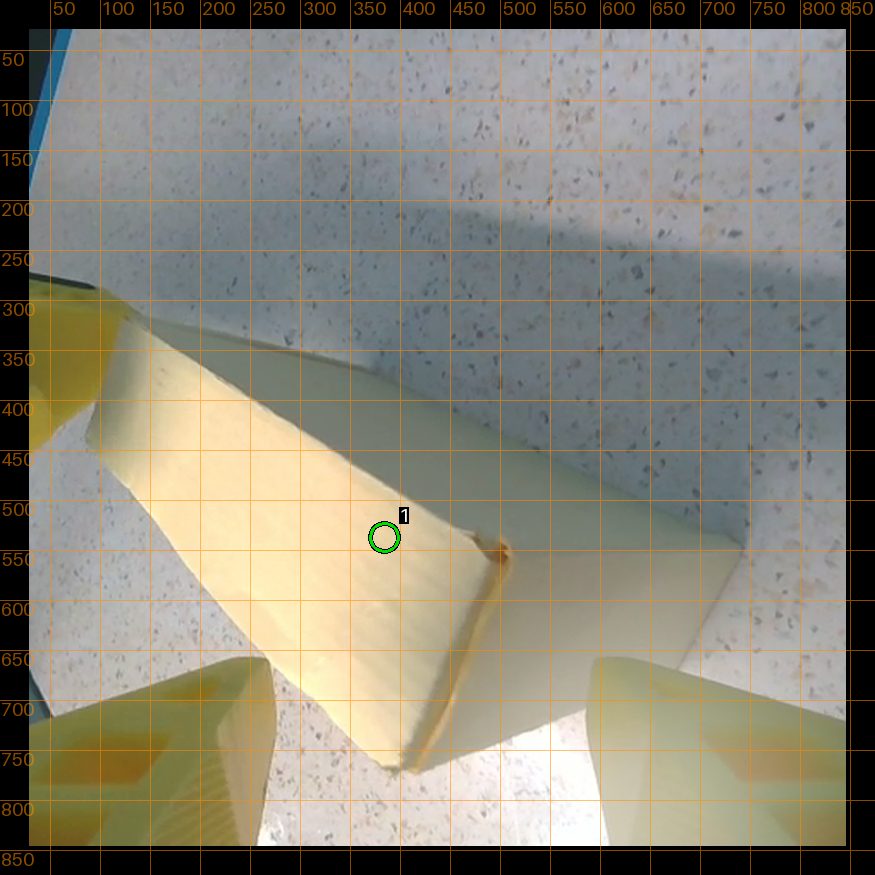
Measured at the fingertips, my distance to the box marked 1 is 3 centimeters.
